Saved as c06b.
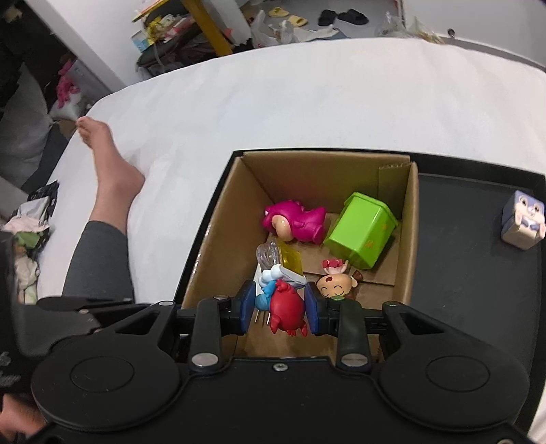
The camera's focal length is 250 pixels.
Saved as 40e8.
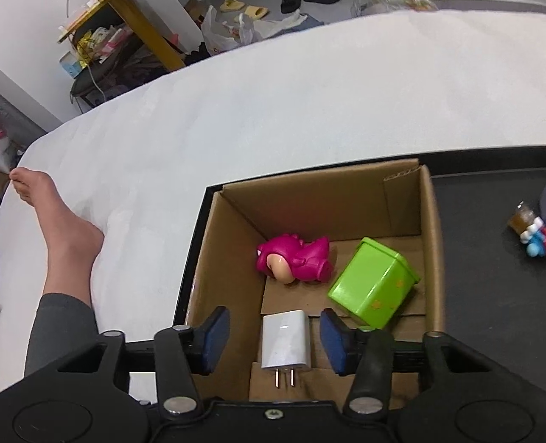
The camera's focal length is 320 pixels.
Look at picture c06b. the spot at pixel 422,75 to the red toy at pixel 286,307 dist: 17.0 in
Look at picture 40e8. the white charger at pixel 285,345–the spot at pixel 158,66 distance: 63.3 in
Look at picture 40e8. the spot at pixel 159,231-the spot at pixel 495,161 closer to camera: the spot at pixel 495,161
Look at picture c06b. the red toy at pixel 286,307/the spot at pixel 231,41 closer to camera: the red toy at pixel 286,307
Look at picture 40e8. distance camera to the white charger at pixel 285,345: 9.1 in
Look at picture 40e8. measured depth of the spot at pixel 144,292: 14.7 in
